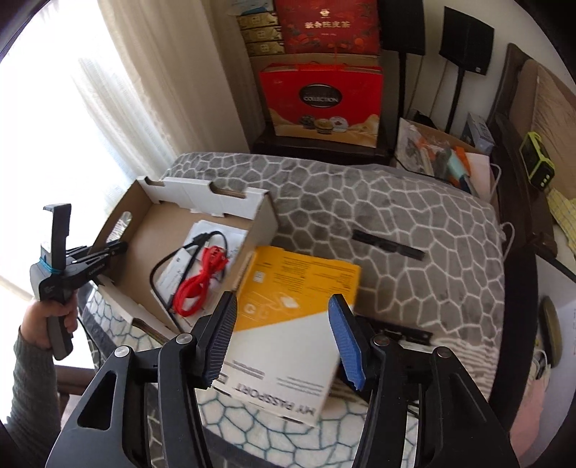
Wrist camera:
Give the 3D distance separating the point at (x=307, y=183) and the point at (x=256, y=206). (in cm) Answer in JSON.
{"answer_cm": 9.8}
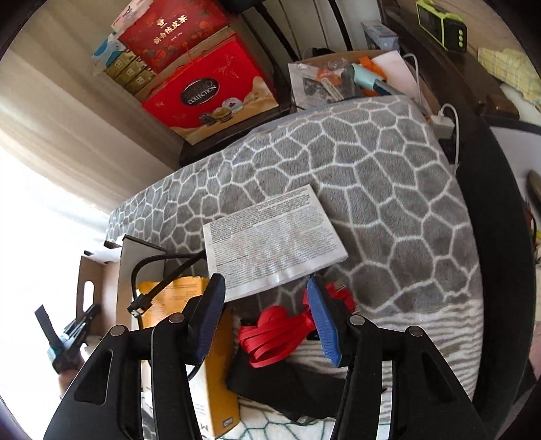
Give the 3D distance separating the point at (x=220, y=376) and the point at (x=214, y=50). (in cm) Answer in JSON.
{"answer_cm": 57.1}
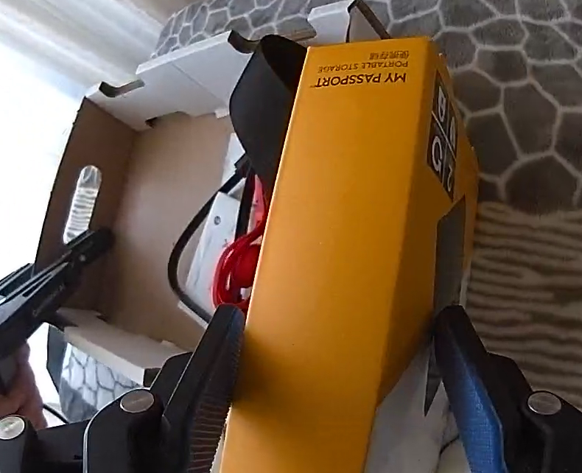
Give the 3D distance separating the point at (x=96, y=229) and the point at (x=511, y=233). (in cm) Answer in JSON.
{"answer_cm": 30.5}
